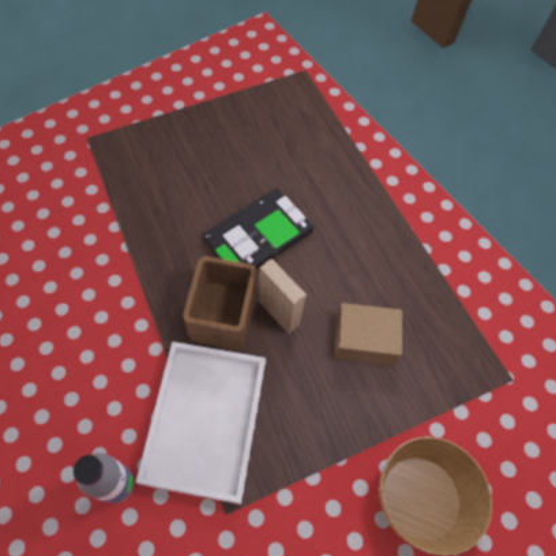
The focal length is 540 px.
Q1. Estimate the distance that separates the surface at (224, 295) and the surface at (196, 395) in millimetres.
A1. 159

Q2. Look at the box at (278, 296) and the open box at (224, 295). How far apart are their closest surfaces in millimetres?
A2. 6

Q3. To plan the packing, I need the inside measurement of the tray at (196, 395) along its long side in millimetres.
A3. 177

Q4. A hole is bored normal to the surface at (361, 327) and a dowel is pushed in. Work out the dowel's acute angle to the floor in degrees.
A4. 90

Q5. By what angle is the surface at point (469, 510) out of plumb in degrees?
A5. 18

